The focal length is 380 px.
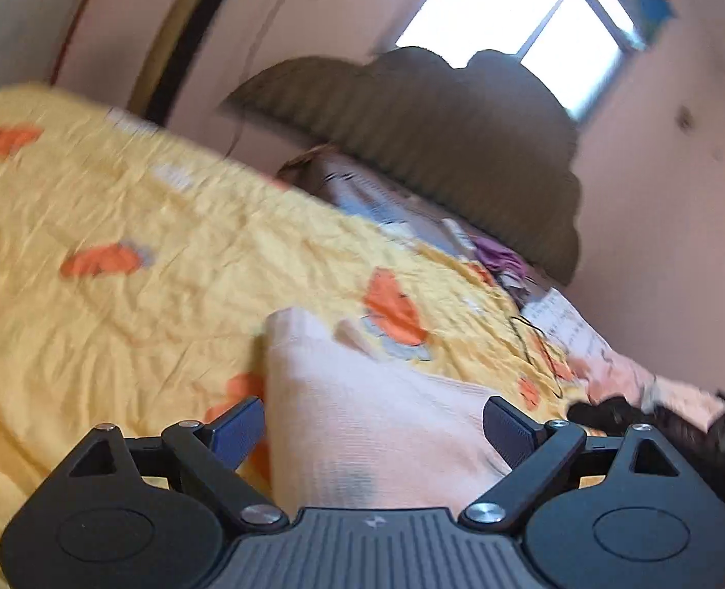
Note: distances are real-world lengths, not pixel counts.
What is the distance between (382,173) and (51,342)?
4.666 feet

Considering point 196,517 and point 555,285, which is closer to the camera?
point 196,517

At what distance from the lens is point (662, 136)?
1661 millimetres

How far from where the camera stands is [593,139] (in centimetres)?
162.2

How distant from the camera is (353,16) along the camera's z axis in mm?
1113

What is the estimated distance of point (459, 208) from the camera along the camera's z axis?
1663 mm

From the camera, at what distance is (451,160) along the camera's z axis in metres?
1.515

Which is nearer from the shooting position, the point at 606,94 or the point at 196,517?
the point at 196,517

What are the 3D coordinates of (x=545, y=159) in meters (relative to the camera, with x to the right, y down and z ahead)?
(0.865, -0.653, 1.606)

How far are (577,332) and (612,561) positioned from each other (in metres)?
1.191

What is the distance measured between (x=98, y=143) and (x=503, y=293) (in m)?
0.847

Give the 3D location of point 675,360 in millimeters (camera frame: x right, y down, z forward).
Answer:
(1637, 328, 1493)

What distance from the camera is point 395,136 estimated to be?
1404 mm

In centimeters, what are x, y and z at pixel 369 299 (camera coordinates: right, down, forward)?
(0.9, 0.6, 49.1)

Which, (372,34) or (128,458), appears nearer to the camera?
(128,458)

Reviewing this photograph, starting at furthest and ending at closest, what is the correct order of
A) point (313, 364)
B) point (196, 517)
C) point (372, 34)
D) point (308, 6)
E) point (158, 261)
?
point (372, 34), point (308, 6), point (158, 261), point (313, 364), point (196, 517)

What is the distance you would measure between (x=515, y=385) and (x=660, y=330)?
176.2cm

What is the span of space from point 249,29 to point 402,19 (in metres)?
0.556

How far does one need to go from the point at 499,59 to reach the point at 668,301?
1535 mm

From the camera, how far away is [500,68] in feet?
4.286

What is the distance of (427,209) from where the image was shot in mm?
1420

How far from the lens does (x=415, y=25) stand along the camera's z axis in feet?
3.999

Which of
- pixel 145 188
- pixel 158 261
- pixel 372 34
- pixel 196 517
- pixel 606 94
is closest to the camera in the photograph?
pixel 196 517
